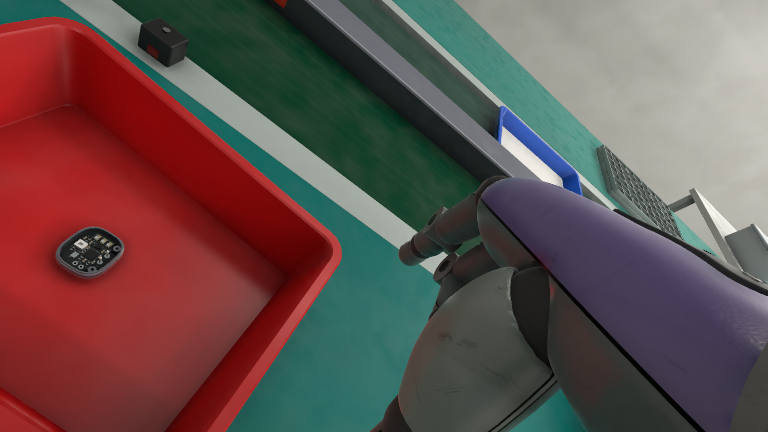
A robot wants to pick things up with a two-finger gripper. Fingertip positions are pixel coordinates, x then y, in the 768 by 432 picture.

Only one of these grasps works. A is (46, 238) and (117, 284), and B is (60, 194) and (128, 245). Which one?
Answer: A

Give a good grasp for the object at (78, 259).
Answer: [[53, 229], [126, 280]]

